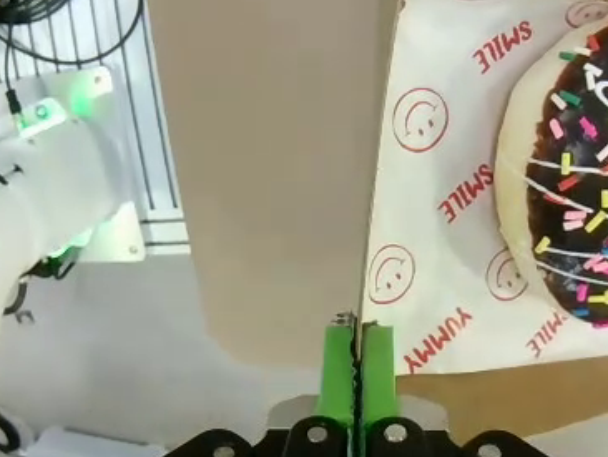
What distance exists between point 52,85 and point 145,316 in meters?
1.12

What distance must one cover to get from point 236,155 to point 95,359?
57.78 inches

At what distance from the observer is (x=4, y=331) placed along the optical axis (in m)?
1.79

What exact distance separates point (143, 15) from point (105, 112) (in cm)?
12.1

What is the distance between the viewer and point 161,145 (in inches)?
26.48

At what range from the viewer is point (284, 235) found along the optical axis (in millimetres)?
537

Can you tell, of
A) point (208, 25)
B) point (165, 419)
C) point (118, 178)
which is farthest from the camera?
point (165, 419)

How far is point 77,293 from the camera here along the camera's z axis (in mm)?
1682

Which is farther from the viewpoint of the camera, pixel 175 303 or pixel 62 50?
pixel 175 303

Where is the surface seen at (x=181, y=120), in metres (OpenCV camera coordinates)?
(-0.106, -0.092, 0.506)

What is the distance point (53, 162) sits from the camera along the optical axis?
1.918 feet

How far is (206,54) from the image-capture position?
480 mm

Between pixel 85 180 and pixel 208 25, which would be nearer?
pixel 208 25

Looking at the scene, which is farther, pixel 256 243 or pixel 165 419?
pixel 165 419

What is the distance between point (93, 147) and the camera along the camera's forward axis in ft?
2.14

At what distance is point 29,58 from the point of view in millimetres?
646

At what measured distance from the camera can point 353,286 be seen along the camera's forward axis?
1.806 ft

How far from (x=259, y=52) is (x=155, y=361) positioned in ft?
4.71

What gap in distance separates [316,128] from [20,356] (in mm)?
1701

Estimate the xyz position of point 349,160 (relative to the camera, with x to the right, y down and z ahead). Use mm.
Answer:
(38, -57, 501)

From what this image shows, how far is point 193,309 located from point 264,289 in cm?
113.1

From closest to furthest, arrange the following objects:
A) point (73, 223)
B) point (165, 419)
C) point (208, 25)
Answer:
point (208, 25) < point (73, 223) < point (165, 419)

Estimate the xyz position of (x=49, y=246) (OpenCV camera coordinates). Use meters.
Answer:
(-0.255, 0.020, 0.567)
